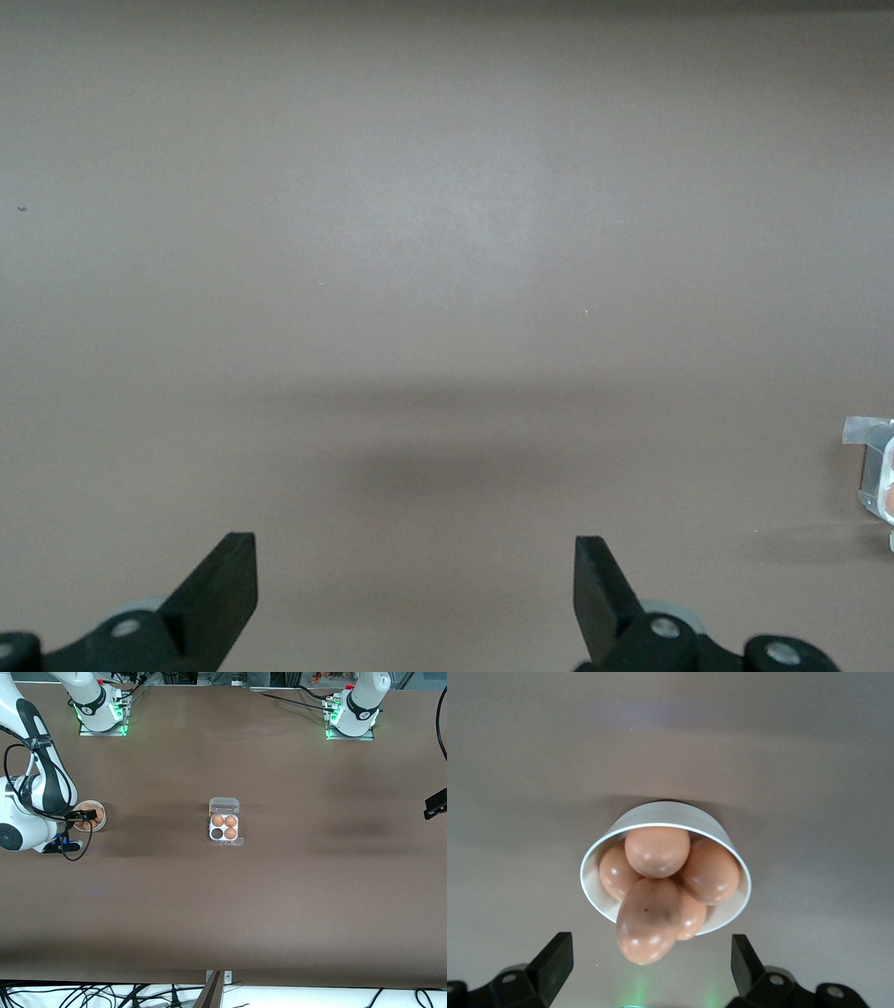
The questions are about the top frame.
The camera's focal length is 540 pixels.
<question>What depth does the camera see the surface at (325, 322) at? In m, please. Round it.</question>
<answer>~0.56 m</answer>
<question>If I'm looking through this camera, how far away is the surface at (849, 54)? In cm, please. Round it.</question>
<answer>~54 cm</answer>
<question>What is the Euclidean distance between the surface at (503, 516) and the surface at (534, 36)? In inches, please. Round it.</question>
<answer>~20 in</answer>
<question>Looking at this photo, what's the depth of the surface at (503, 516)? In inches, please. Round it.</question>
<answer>~23 in</answer>
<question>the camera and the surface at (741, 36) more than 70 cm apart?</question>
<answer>Nope</answer>
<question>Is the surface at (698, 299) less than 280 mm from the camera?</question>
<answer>Nope</answer>
